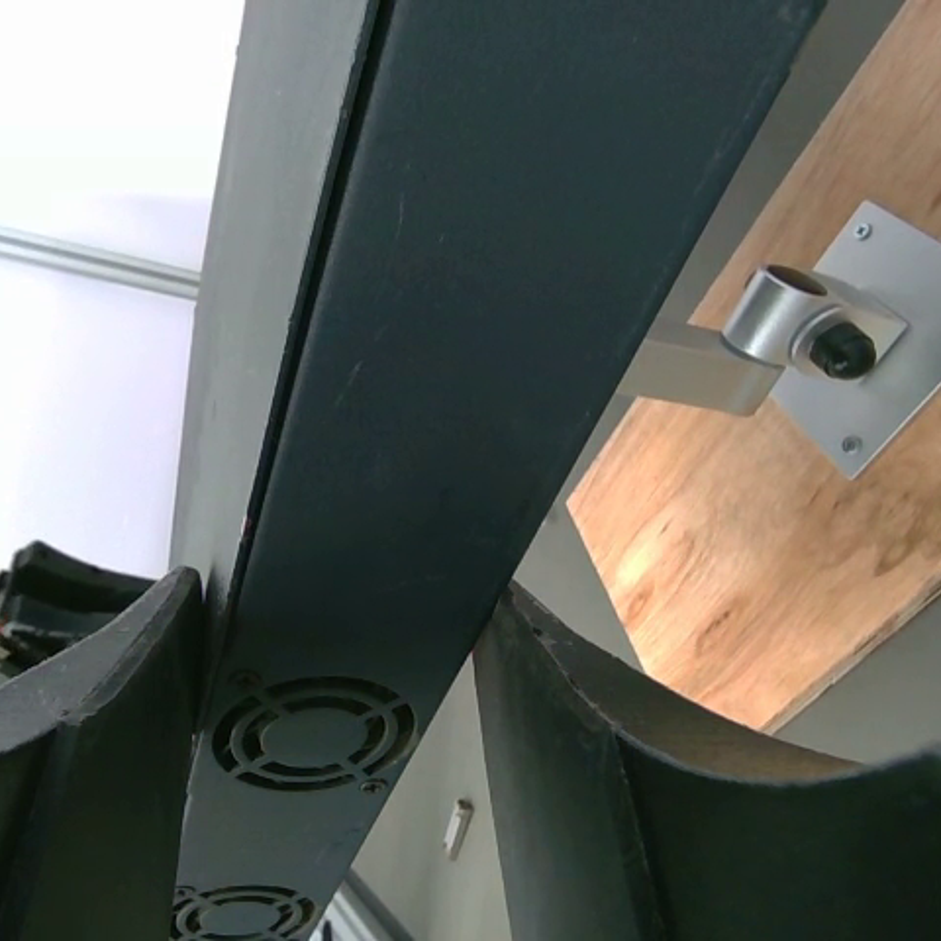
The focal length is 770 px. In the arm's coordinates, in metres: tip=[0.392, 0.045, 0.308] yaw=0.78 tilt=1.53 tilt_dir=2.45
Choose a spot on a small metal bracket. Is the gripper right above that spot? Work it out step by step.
Small metal bracket: pixel (916, 275)
Where the gripper would land: (345, 581)
Gap right in the image ≈ 0.005 m
Gap up in the image ≈ 0.197 m
Image right, in the arm's axes = (cos(yaw), sin(yaw)) = (cos(0.78), sin(0.78)) = (0.711, 0.703)
Image up, in the arm's axes = (-sin(yaw), cos(yaw)) = (-0.703, 0.711)
Move = gap right · image right + gap up · image up = 0.005 · (0.711, 0.703) + 0.197 · (-0.703, 0.711) = (-0.135, 0.144) m
Target = tip + move = (0.392, 0.045) + (-0.135, 0.144) = (0.257, 0.189) m
Distance to move = √((-0.135)² + 0.144²) = 0.197 m
Lined up (within 0.02 m)? 0.197 ≥ 0.02, so no
